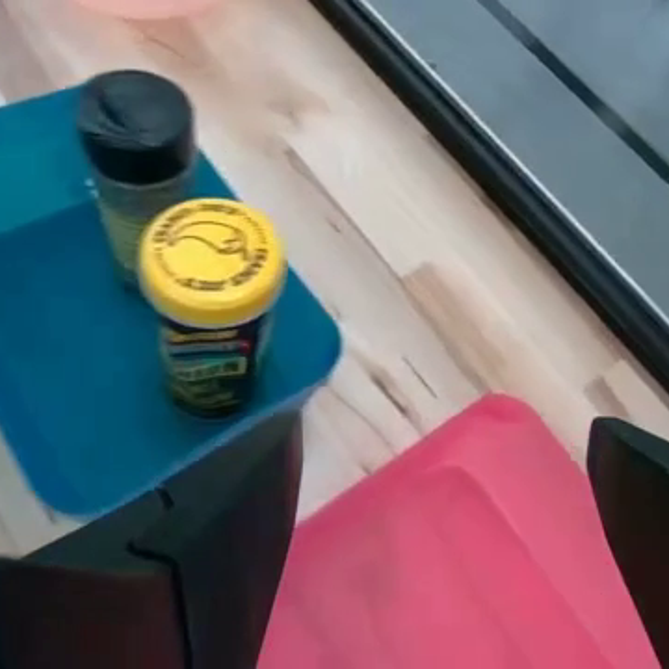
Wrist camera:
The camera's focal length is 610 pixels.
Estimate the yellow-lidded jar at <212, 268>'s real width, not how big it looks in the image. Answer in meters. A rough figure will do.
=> 0.04 m
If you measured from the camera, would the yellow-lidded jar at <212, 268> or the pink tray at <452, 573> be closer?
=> the yellow-lidded jar
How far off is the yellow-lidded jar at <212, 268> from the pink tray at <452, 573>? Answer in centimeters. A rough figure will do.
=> 18 cm
